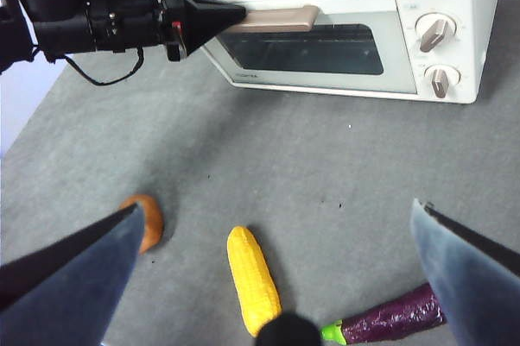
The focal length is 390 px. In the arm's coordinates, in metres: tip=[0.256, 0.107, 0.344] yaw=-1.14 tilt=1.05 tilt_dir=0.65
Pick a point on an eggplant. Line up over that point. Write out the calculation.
Eggplant: at (393, 321)
Going straight down, the gripper lands: below the image
Gap right in the image ≈ 0.001 m
Gap up in the image ≈ 0.025 m
Image right, in the arm's axes = (cos(yaw), sin(yaw)) = (cos(-1.14), sin(-1.14)) = (0.418, -0.909)
Image up, in the arm's axes = (-sin(yaw), cos(yaw)) = (0.909, 0.418)
Move = gap right × image right + gap up × image up = 0.001 × (0.418, -0.909) + 0.025 × (0.909, 0.418) = (0.023, 0.010) m
New position = tip + move = (0.256, 0.107) + (0.023, 0.010) = (0.279, 0.117) m
Distance to move = √(0.023² + 0.010²) = 0.025 m
Lined up before the move (within 0.02 m)? 0.025 ≥ 0.02, so no
